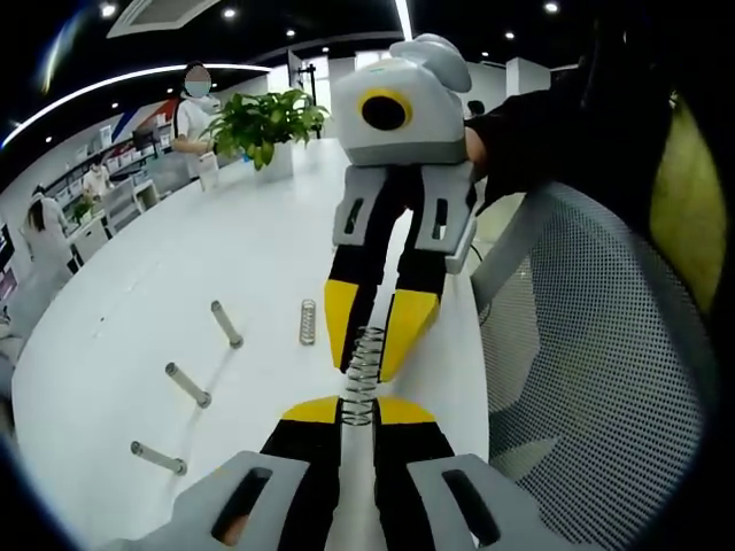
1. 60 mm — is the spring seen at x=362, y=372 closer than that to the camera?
No.
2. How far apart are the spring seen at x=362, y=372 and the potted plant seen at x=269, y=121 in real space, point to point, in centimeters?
71.5 cm.
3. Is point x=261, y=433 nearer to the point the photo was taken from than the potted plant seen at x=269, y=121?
Yes.
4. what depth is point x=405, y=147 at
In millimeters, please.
123 mm.
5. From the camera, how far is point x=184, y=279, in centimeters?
32.3 cm.
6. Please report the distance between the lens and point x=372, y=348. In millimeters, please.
123 mm.
